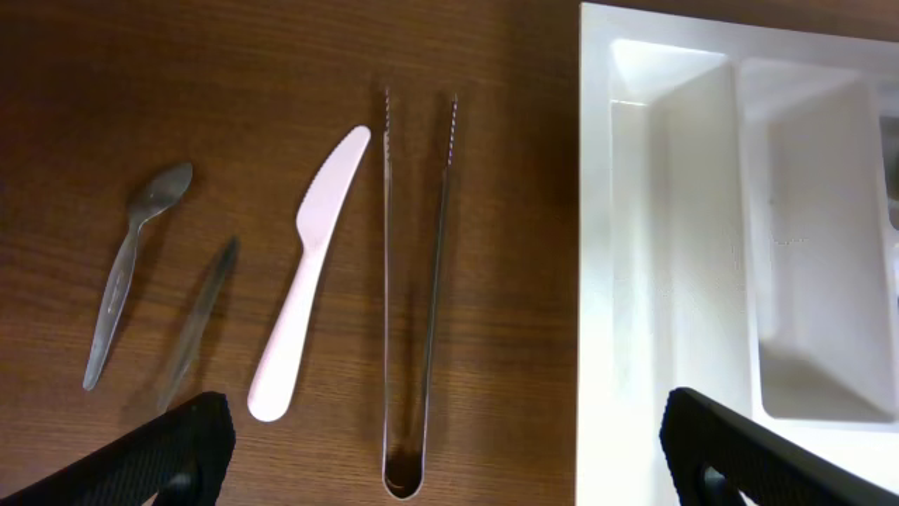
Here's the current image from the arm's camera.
* **distance from fingertips to the white plastic knife at pixel x=323, y=203:** 19 cm
* **the metal spoon at pixel x=160, y=194 camera depth:** 25 cm
* **finger-to-long metal knife at pixel x=186, y=352 gap:** 20 cm
* **the metal spoon at pixel x=160, y=194 left-right relation to gripper:** left
